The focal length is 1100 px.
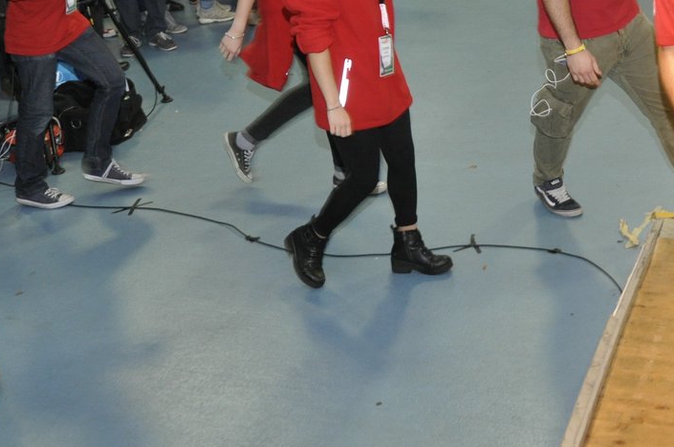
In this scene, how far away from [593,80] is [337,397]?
1.52 meters

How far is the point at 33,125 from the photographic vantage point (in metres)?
5.29

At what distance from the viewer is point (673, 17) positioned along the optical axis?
2.93 m

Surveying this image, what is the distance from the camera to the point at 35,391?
4.01 meters

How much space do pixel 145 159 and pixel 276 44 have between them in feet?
5.40

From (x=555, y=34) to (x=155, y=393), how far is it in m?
1.98

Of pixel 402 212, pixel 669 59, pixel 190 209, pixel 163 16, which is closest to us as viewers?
pixel 669 59

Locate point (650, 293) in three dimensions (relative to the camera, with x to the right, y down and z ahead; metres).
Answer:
(1.10, 0.25, 3.79)

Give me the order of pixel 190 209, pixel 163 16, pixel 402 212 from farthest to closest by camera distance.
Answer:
pixel 163 16 > pixel 190 209 > pixel 402 212

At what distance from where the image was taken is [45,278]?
4809 mm

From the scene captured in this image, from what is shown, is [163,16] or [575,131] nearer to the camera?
[575,131]

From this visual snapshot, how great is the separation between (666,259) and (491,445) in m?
1.14

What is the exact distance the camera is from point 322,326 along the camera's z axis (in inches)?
162

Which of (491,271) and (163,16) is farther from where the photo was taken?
(163,16)

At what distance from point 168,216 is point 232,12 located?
3611 mm

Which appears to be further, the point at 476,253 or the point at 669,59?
the point at 476,253

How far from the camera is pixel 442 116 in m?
5.92

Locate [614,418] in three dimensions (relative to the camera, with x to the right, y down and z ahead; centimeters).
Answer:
(81, 57, 319)

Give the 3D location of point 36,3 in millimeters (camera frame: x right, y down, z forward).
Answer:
(-1308, -975, 4984)

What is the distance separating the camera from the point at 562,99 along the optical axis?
4.33 m

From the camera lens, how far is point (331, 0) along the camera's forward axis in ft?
12.1

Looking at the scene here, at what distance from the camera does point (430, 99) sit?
6.17m

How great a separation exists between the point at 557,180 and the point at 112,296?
6.22 ft
